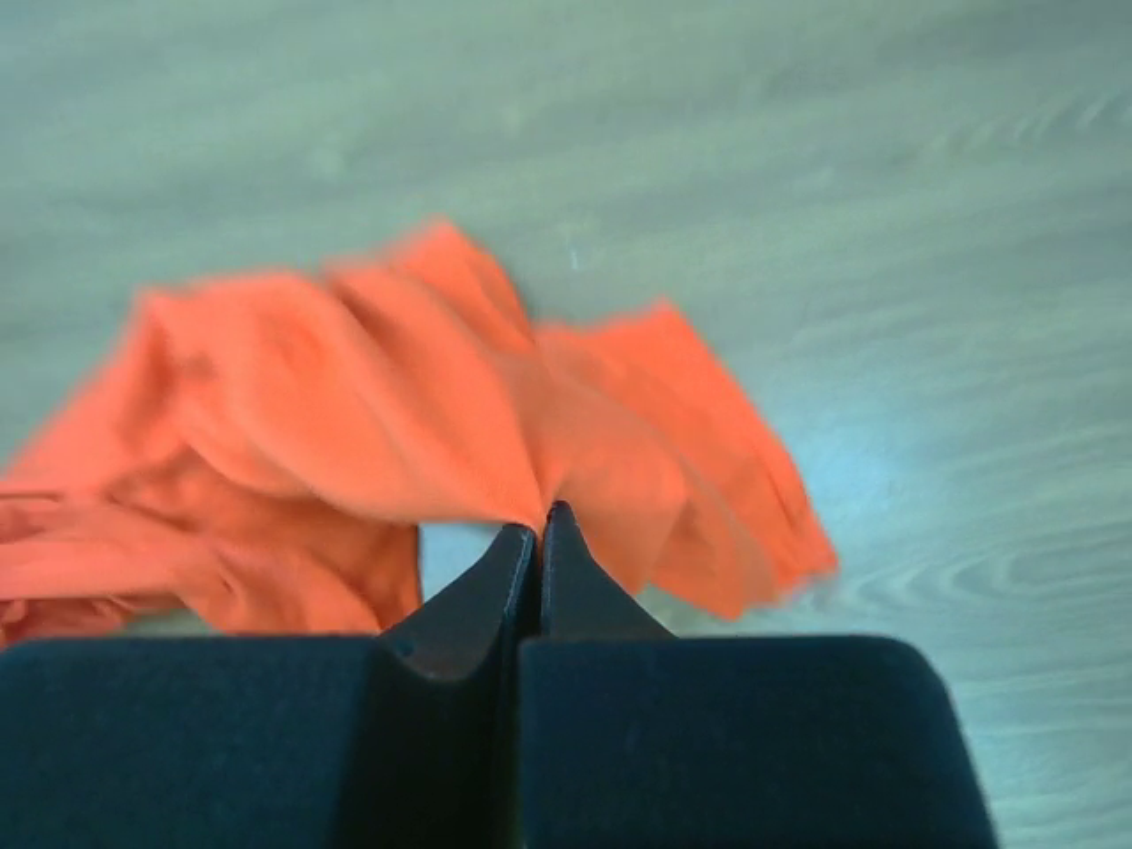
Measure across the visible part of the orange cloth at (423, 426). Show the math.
Real size ≈ 36.9 cm
Edge pixels: (30, 442), (756, 414)
Size in pixels = sqrt((756 - 30)^2 + (442 - 414)^2) = 727 px
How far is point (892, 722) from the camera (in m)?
0.031
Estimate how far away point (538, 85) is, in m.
0.394
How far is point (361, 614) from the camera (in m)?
0.313
